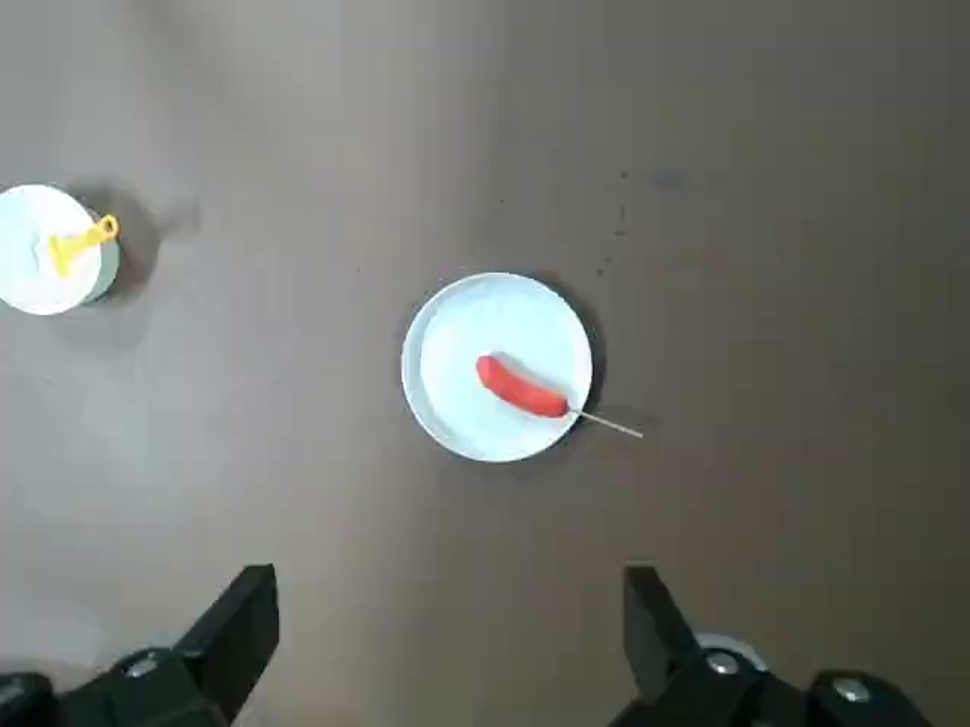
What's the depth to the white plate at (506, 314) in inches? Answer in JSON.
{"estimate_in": 22.6}
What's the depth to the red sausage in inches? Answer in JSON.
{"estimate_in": 21.9}
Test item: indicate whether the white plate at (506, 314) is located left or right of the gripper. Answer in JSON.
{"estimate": "right"}
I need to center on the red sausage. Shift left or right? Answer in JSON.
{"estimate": "right"}
